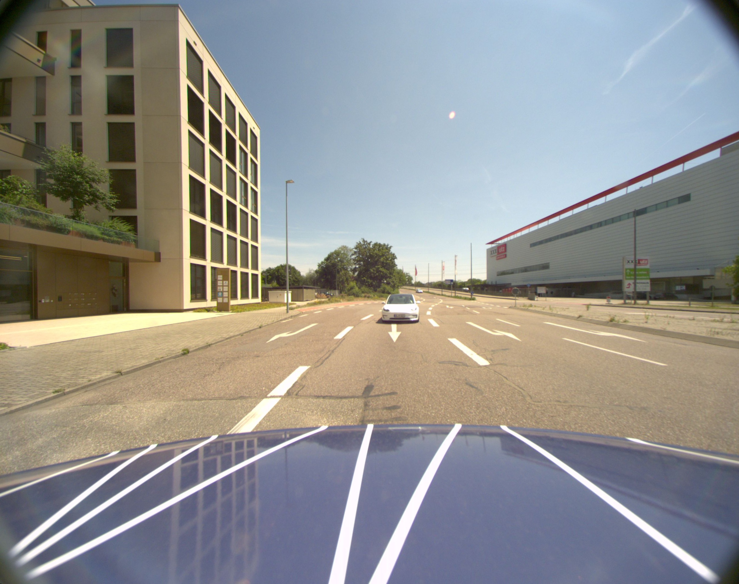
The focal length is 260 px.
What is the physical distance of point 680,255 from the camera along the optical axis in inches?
2209

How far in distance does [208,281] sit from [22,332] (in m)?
12.1

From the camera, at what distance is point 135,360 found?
6982mm

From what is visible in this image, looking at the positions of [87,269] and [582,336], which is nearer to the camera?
[582,336]

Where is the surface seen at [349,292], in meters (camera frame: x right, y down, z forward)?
(-4.62, -0.56, 56.74)

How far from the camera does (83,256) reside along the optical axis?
16465mm

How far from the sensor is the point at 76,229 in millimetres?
15159

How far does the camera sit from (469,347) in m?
7.52

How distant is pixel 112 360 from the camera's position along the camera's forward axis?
6954 mm

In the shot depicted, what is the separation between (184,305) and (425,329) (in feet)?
61.5

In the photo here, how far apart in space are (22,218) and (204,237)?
1011 centimetres

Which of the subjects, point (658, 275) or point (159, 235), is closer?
point (159, 235)

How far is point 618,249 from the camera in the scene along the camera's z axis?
7078 cm

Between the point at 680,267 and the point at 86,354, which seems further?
the point at 680,267

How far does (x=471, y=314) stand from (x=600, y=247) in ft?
280

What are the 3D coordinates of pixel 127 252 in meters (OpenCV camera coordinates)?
(-15.99, -2.80, 17.06)

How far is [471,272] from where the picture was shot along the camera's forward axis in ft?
171

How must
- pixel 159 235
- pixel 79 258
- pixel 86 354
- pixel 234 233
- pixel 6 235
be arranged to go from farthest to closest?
pixel 234 233, pixel 159 235, pixel 79 258, pixel 6 235, pixel 86 354

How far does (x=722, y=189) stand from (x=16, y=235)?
303 feet

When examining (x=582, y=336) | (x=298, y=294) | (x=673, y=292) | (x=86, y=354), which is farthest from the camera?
(x=673, y=292)

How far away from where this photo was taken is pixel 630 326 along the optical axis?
10.3 metres

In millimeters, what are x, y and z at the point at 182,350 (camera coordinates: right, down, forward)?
(-5955, 1741, 8186)

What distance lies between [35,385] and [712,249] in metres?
87.0
